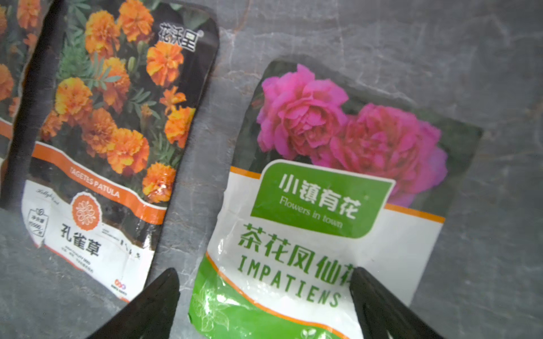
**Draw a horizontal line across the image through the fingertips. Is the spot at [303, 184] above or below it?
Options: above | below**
above

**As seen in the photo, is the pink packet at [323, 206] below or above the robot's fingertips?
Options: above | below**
above

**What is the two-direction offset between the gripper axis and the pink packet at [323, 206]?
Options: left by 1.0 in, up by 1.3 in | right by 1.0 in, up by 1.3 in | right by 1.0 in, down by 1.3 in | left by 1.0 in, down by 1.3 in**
right by 1.0 in, up by 1.3 in

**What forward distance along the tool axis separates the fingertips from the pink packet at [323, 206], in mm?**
11 mm

